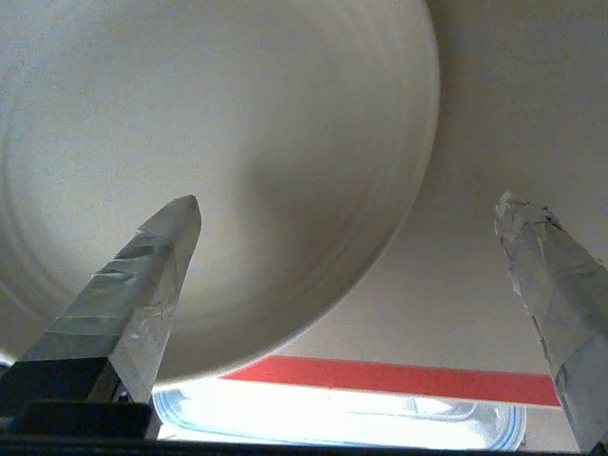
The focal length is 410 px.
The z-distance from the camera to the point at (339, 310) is 15 cm.
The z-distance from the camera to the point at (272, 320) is 14 cm.
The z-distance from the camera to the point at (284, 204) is 16 cm.
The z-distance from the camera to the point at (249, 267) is 16 cm.
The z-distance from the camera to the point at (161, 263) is 10 cm.
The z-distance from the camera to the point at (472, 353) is 14 cm.
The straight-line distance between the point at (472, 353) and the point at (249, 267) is 8 cm.
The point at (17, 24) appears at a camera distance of 18 cm.
